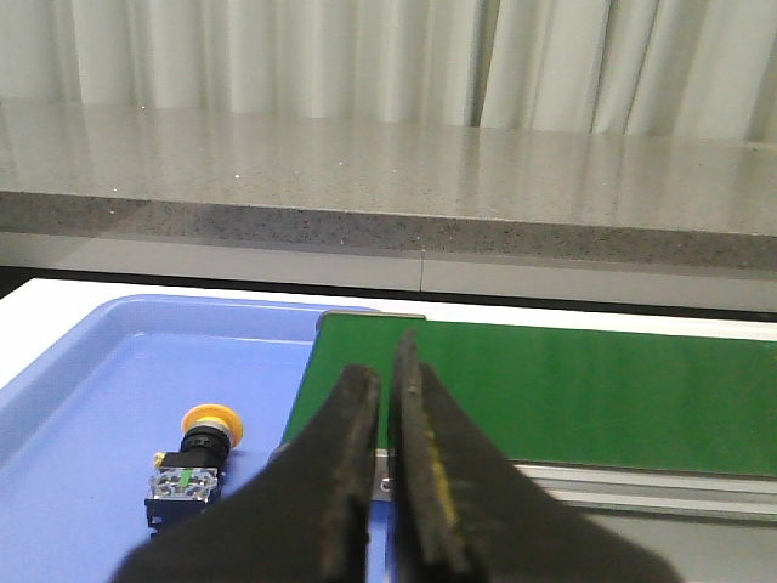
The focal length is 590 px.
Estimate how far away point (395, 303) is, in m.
0.622
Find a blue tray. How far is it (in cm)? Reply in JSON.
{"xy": [73, 402], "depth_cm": 43.3}
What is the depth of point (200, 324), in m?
0.533
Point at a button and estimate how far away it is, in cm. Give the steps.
Pixel: (196, 462)
Endpoints: (154, 456), (223, 482)
Apparent span = sqrt((223 - 154)**2 + (482 - 456)**2) = 74 px
True span ~ 4.3 cm
Depth = focal length * true span / apparent span = 590 * 4.3 / 74 = 34.3 cm
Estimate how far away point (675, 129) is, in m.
1.174
